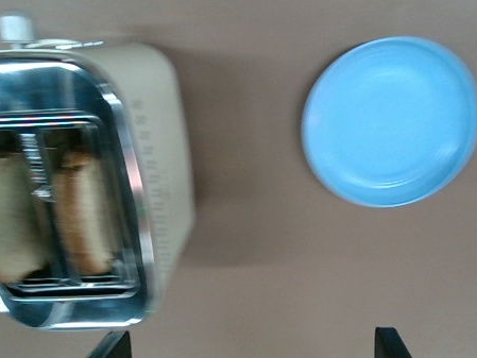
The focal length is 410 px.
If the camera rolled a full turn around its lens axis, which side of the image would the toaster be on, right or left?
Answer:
Left.
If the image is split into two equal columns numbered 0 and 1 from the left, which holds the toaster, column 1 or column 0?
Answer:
Column 0.
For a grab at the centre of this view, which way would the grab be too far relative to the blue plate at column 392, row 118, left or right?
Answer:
Left.
